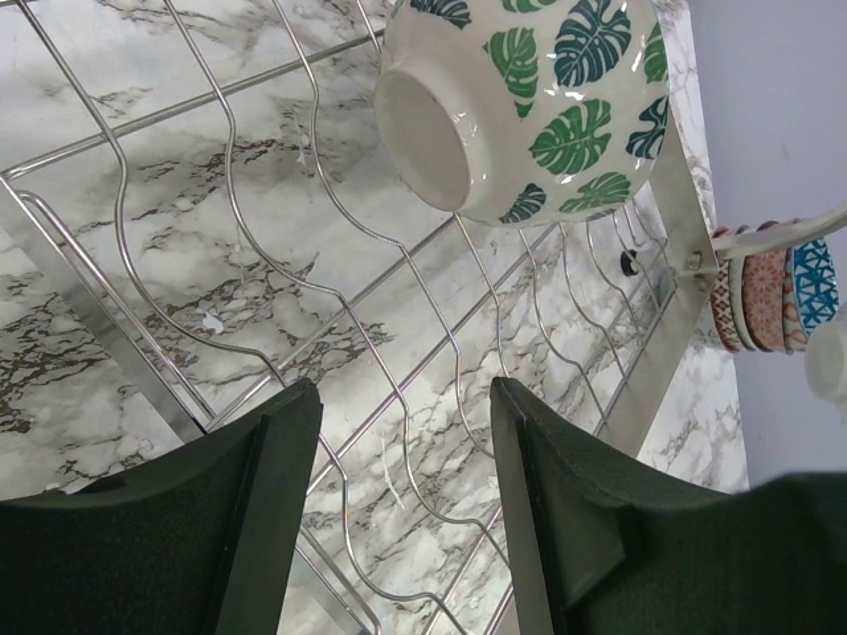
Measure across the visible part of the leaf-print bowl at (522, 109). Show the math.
Physical size: about 9.6 cm
Edge pixels: (376, 113), (666, 113)
Size in pixels = 666 - 376 = 290 px
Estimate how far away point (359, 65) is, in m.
0.26
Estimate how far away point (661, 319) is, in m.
0.39
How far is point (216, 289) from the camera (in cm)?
20.5
